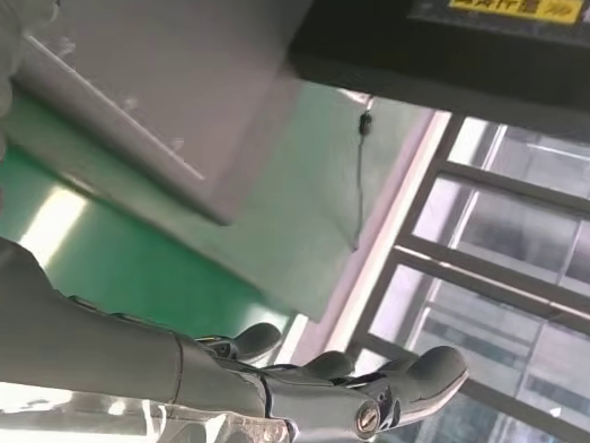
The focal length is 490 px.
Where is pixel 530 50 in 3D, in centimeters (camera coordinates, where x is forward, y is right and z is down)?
(33.5, 16.8, -12.1)

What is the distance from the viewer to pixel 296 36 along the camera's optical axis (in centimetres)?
41.5

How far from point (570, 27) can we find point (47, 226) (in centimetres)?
37.9

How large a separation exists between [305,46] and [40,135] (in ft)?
0.706

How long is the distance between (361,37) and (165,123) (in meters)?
0.172

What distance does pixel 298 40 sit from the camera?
1.356 feet

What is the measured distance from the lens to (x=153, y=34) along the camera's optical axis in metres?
0.306

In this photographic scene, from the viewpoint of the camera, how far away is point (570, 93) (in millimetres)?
314

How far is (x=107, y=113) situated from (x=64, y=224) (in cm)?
8.7

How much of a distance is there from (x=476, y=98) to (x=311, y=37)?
5.80 inches

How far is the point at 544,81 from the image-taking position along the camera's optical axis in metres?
0.323

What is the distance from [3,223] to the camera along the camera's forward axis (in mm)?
302

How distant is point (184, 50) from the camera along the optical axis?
32.8 cm

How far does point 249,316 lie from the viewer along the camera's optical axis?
0.552 meters

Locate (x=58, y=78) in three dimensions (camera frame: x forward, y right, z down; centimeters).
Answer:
(26.6, -12.2, -7.4)

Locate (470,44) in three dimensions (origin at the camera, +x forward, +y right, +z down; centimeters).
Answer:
(35.5, 13.1, -13.1)

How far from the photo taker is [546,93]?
12.60 inches

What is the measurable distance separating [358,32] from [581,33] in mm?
165
